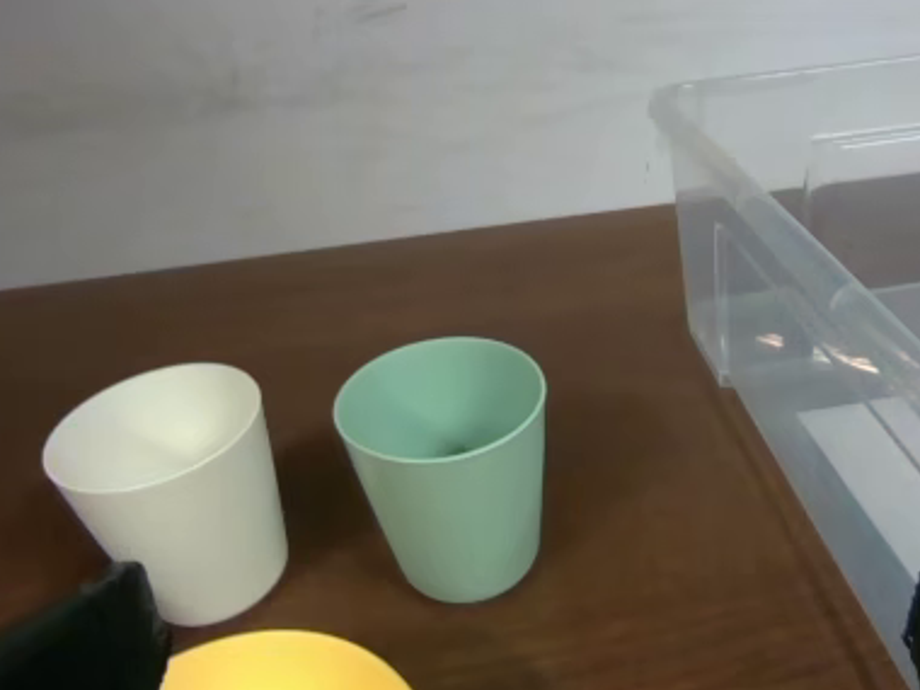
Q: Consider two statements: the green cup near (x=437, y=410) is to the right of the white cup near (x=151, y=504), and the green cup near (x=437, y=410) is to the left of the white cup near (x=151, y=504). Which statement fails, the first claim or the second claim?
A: The second claim
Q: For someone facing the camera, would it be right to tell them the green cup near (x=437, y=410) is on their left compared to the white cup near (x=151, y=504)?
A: Yes
